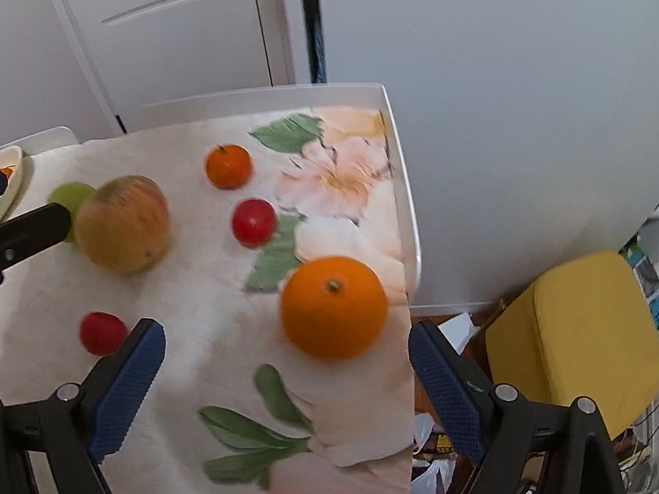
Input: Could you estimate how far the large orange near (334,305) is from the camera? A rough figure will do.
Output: 15 centimeters.
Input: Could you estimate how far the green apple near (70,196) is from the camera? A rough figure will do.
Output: 23 centimeters.
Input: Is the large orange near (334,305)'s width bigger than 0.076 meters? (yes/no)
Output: No.
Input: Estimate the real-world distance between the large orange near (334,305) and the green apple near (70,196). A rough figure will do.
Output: 23 centimeters.
